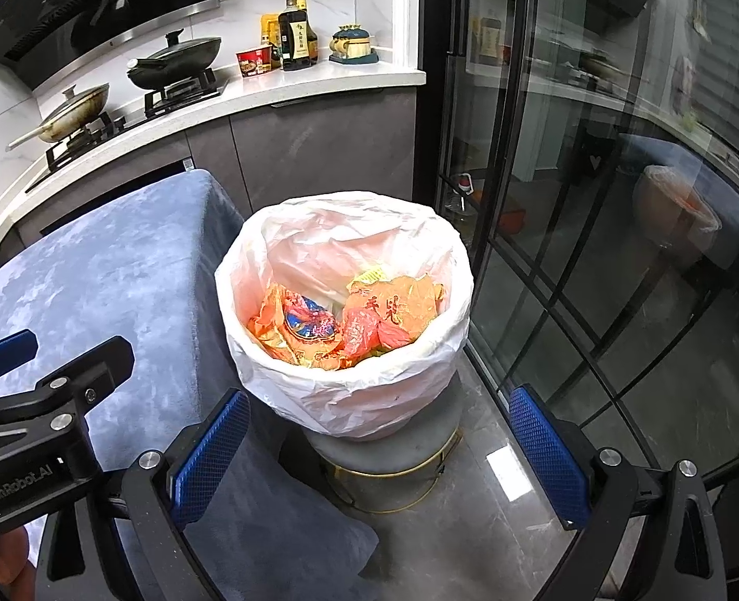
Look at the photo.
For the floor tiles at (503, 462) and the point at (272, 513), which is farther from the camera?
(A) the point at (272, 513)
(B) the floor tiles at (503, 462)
B
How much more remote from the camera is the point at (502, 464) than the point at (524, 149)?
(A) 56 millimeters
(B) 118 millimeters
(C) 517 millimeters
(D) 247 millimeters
D
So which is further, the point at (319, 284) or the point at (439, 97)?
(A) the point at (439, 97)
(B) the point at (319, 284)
A
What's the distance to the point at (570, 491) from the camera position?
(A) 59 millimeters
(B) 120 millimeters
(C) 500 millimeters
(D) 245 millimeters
A
